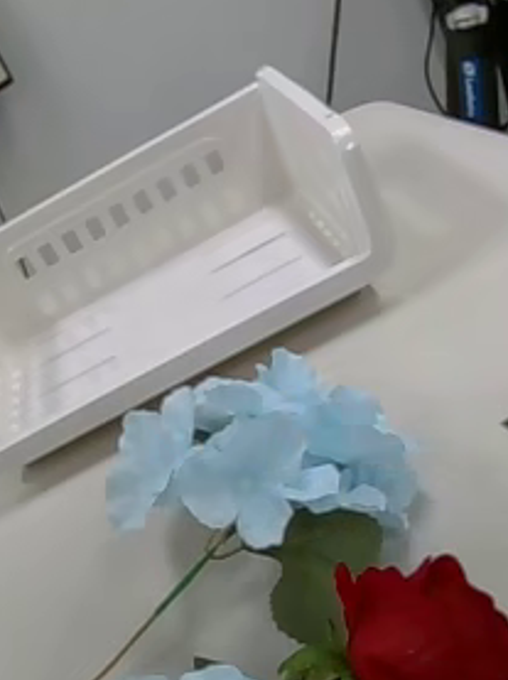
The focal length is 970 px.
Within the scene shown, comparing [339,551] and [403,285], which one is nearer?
[339,551]

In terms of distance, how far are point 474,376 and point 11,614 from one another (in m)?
0.326

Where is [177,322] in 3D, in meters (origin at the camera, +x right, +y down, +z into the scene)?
(-0.065, -0.013, 0.833)

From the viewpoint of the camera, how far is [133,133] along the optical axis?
7.995 ft

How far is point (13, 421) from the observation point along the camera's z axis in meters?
0.814

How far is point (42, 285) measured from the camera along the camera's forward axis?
929 millimetres

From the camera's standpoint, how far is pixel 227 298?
833 mm

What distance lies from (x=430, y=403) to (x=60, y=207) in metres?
0.454

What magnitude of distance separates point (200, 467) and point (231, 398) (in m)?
0.070

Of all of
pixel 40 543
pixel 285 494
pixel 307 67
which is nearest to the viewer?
pixel 285 494

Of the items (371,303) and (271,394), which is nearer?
(271,394)

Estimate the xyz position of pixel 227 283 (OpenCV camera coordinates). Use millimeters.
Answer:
(-24, -47, 853)

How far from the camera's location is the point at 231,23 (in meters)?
2.432

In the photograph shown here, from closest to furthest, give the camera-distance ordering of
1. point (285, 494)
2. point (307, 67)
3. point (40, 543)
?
point (285, 494)
point (40, 543)
point (307, 67)

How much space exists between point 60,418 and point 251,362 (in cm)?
14.7

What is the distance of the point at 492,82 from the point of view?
42.28 inches

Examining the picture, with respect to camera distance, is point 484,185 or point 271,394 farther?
point 484,185

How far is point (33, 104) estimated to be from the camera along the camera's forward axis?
2.328m

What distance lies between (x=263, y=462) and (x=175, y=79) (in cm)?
210.3

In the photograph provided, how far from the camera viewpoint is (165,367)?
697 mm

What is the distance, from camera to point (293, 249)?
851 millimetres

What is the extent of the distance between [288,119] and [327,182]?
0.293 ft

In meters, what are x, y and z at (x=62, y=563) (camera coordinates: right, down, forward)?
(-0.125, 0.146, 0.616)
